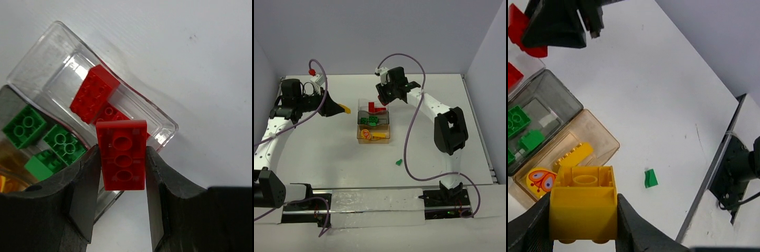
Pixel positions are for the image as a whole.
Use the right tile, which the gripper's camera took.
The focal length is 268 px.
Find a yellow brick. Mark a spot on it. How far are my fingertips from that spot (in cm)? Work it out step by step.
Where the fingertips would meet: pixel (585, 197), depth ≈ 14.9 cm
Yellow brick: pixel (583, 204), depth ≈ 12.0 cm
Forward = object depth - fingertip depth = 12.0 - 14.9 = -2.9 cm
Right of the fingertips ≈ 0.0 cm
Down from the fingertips ≈ 0.0 cm
Distance = √(forward² + right² + down²) = √((-2.9)² + 0.0² + 0.0²) = 2.9 cm
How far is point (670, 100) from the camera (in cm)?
61.3
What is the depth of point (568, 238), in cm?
12.1
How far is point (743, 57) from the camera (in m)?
0.720
